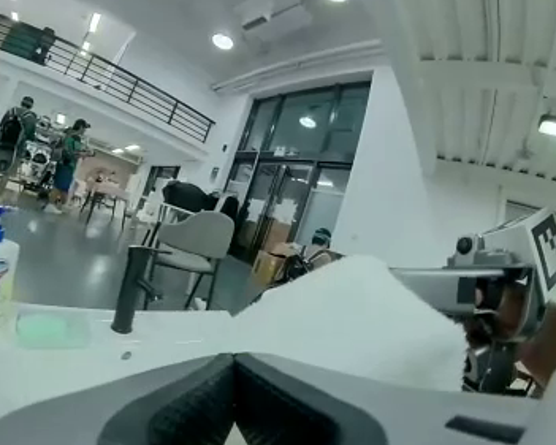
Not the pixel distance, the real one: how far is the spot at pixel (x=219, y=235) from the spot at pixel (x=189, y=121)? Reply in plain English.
It comes to 6.37 m.
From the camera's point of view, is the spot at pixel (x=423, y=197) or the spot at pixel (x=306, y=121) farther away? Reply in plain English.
Farther: the spot at pixel (x=306, y=121)
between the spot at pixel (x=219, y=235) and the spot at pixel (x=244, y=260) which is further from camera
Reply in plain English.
The spot at pixel (x=244, y=260), it's more distant.
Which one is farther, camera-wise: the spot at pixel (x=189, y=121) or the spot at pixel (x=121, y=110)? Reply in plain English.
The spot at pixel (x=189, y=121) is more distant.
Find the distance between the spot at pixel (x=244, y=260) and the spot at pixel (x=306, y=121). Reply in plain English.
Just about 3.65 m.
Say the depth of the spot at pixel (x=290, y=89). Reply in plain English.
5.90 m, roughly.
